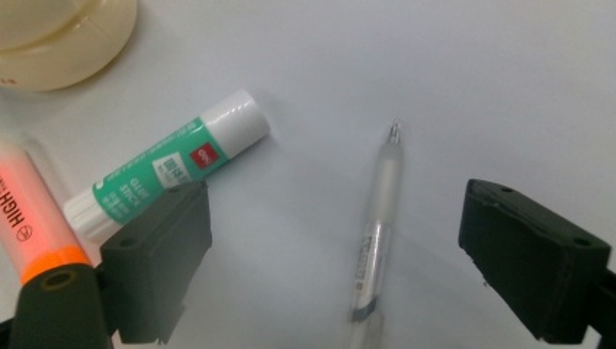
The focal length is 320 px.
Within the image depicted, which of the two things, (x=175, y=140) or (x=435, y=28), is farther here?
(x=435, y=28)

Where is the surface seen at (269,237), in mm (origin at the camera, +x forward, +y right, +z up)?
(148, -18, -30)

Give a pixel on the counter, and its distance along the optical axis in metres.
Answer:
[471, 87], 0.168 metres

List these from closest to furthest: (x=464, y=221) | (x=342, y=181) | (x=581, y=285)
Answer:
1. (x=581, y=285)
2. (x=464, y=221)
3. (x=342, y=181)

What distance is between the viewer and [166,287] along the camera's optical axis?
0.069m

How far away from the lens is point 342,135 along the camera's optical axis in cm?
16.4

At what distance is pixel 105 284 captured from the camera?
0.063 m

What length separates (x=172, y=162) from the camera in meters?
0.140

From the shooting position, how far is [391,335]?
13.0 cm

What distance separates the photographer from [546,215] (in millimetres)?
74

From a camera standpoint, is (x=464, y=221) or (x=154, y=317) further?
(x=464, y=221)

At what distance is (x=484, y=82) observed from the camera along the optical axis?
168 mm

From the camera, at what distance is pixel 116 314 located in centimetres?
6.3

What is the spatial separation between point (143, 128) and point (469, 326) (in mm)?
187

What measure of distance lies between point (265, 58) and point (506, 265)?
0.520 ft

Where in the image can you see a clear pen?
[378, 233]

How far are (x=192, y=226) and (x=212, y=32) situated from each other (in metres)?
0.153

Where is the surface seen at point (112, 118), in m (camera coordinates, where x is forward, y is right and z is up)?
(0.179, -0.111, 0.032)

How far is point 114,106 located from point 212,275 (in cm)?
11.6
